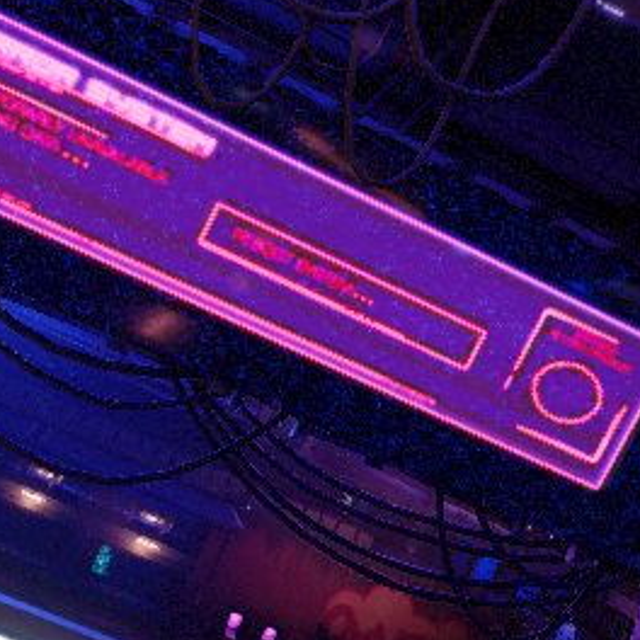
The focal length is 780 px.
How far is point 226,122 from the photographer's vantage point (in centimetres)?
1078

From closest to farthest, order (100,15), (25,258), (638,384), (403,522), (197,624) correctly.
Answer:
(100,15)
(25,258)
(638,384)
(197,624)
(403,522)

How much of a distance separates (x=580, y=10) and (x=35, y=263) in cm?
802

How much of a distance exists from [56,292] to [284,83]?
15.1ft

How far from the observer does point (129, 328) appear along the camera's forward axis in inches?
454

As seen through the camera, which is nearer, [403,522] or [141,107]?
[141,107]

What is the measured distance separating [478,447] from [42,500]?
81.6 ft

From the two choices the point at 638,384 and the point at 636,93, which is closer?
the point at 636,93

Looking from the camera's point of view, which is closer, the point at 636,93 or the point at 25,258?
the point at 636,93

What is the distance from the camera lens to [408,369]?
40.1 ft

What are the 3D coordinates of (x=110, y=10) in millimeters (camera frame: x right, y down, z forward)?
(-2936, -4322, 10136)

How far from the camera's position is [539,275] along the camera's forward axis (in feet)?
39.3

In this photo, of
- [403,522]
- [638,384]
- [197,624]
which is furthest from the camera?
[403,522]

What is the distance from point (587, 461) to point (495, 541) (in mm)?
1948

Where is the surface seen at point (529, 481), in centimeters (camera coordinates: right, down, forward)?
(327, 239, 1298)

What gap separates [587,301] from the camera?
40.0ft

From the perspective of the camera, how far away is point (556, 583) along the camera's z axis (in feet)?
44.7

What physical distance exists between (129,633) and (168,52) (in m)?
27.7

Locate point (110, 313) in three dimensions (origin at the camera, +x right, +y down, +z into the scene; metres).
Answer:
(-3.09, -0.16, 11.44)

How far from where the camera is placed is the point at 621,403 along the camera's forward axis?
12.8m

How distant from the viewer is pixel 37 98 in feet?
34.1

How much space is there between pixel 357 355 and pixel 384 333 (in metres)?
0.52

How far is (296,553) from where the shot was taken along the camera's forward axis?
35435mm
